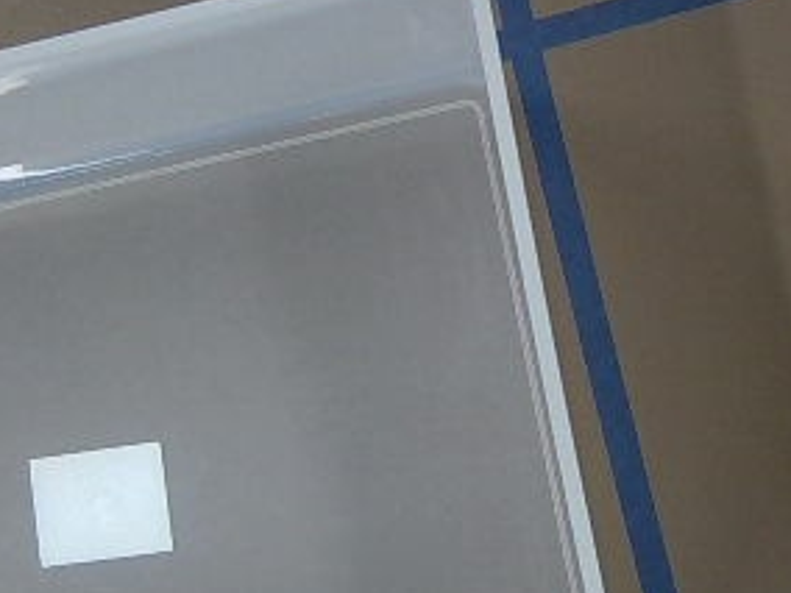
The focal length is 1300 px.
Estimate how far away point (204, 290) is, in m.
0.411
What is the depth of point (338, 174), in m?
0.408
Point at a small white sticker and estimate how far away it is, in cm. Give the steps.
Position in the image: (98, 508)
Opposite edges: (35, 513), (165, 496)
Size in pixels = √((165 - 35)² + (513 - 496)²) = 131 px
Actual size ≈ 4.4 cm
Distance from the camera = focal length · actual size / size in pixels = 1300 · 4.4 / 131 = 43.7 cm
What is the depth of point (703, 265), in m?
0.392
